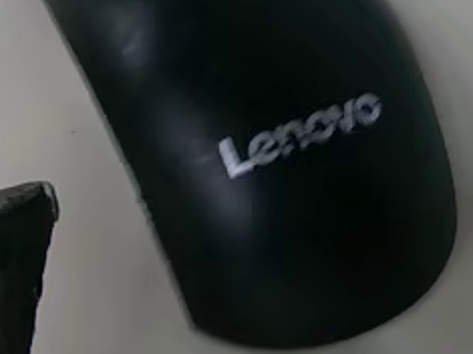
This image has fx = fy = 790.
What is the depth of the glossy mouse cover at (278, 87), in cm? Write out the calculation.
True size ≈ 5.3 cm
Endpoints: (125, 159), (398, 31)
Size in the image = √((398 - 125)² + (159 - 31)²) = 302 px
Depth = focal length · true size / size in the image = 790 · 5.3 / 302 = 13.9 cm
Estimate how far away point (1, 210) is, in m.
0.083
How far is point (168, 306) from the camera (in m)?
0.133
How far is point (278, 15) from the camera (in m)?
0.133
